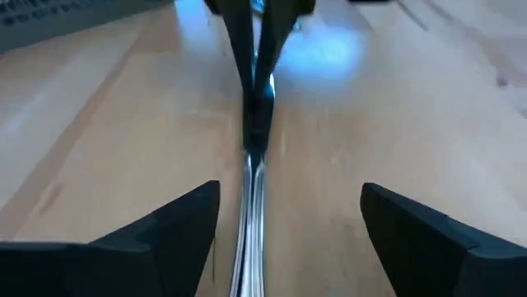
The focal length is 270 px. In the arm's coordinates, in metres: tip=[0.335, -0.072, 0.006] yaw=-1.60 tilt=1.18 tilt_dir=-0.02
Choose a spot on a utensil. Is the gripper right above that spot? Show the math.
Utensil: pixel (251, 215)
Spot straight below the gripper: (289, 222)
Gap right in the image ≈ -0.018 m
Gap up in the image ≈ 0.001 m
Image right, in the arm's axes = (cos(yaw), sin(yaw)) = (cos(-1.60), sin(-1.60)) = (-0.029, -1.000)
Image up, in the arm's axes = (-sin(yaw), cos(yaw)) = (1.000, -0.029)
Move = gap right × image right + gap up × image up = -0.018 × (-0.029, -1.000) + 0.001 × (1.000, -0.029) = (0.002, 0.018) m
New position = tip + move = (0.335, -0.072) + (0.002, 0.018) = (0.337, -0.054) m
Length of the move = √(0.002² + 0.018²) = 0.018 m
Lined up (within 0.02 m)? 0.018 < 0.02, so yes
